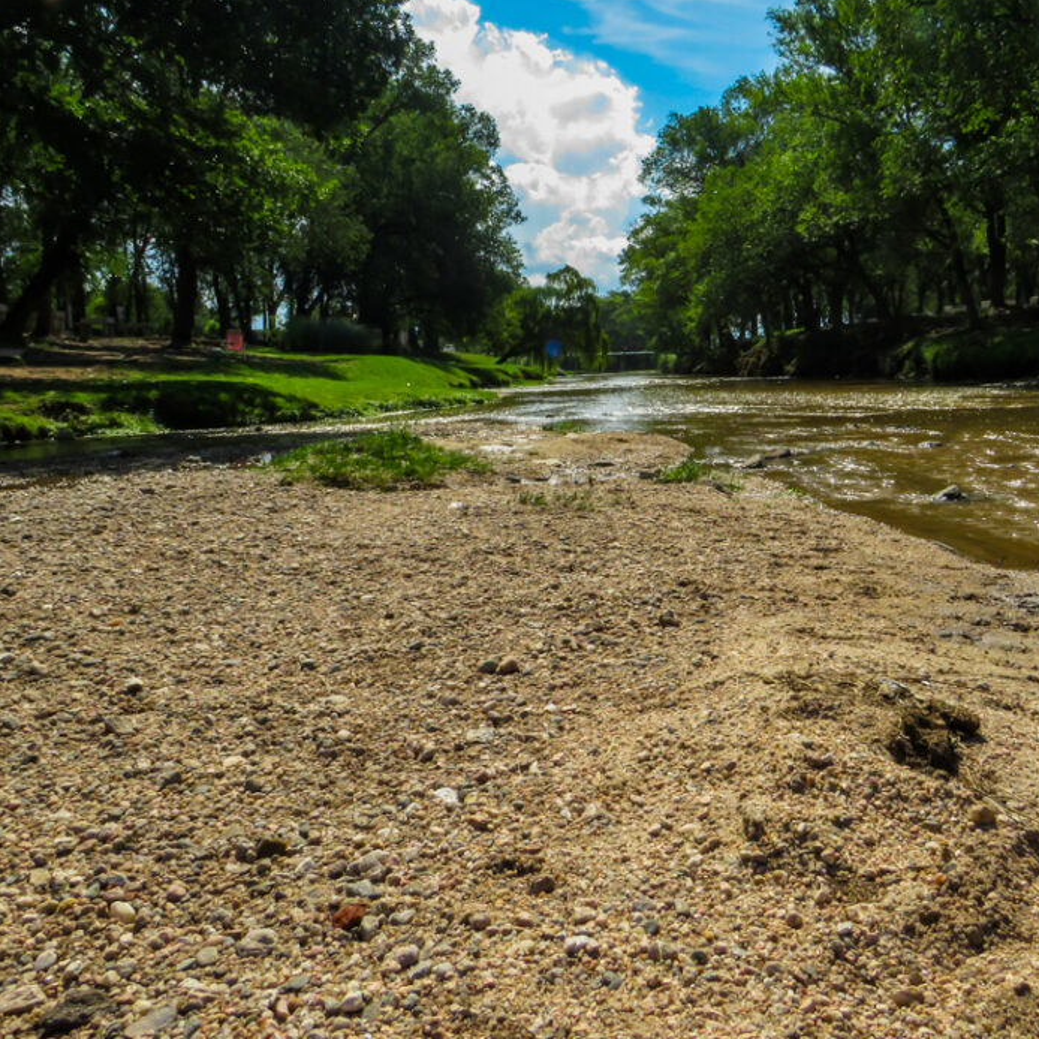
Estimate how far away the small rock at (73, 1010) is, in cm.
200.0
